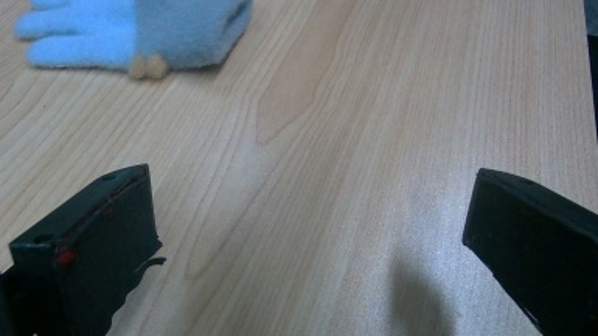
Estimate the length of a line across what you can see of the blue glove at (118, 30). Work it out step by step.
Real size ~ 12.5 cm
Edges: (16, 30), (244, 30)
Size in the image = 244 - 16 = 228 px
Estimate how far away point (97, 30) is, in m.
0.173
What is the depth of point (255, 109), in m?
0.150
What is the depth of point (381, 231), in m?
0.118
